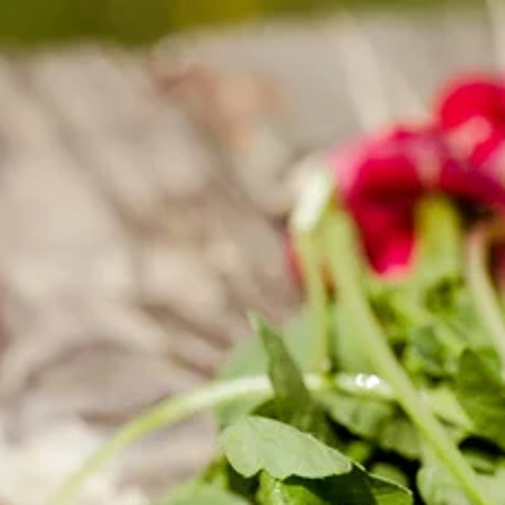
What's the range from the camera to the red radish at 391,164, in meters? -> roughly 0.469m
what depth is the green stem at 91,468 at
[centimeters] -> roughly 41.8cm
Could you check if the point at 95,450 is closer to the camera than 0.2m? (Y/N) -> N
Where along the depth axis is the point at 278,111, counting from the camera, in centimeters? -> roughly 58.3cm
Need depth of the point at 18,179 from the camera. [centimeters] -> roughly 54.9cm
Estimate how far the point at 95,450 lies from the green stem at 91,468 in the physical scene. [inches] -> roughly 1.3in
